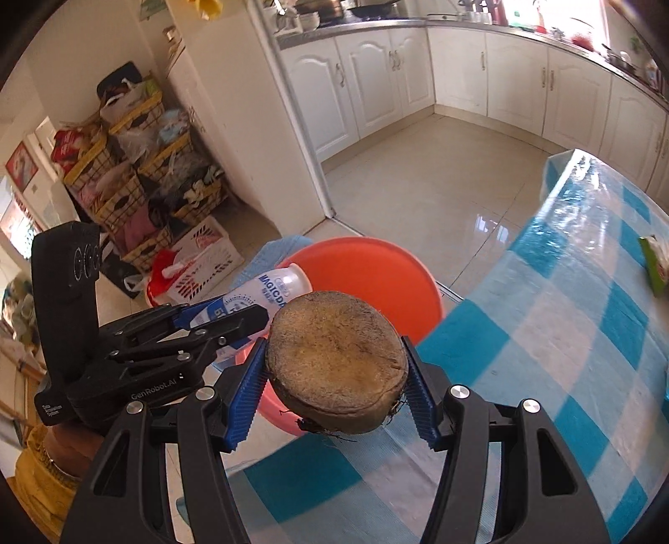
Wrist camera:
Say whether pixel [128, 298] is located less than 60 centimetres from the camera that shot this.
=> No
Does the gap between the lens and the brown husk at [334, 360] exceed 6 centimetres?
=> Yes
depth of pixel [482, 404]
No need to be exact. Say it as you would aloud.
=> Seven centimetres
What's the camera depth reading for pixel [212, 173]? No need to be exact. Say it as you would aloud.
=> One hundred four centimetres
From this vantage point, how far off is pixel [254, 119]? No need to be exact. Say it as you would aloud.
=> Sixty-seven centimetres
From where the camera stands, is pixel [440, 77] or pixel [509, 160] closer?
=> Pixel [509, 160]
camera to pixel [406, 148] distance pls
No need to be exact. Say it as you would aloud.
=> One hundred thirty-three centimetres
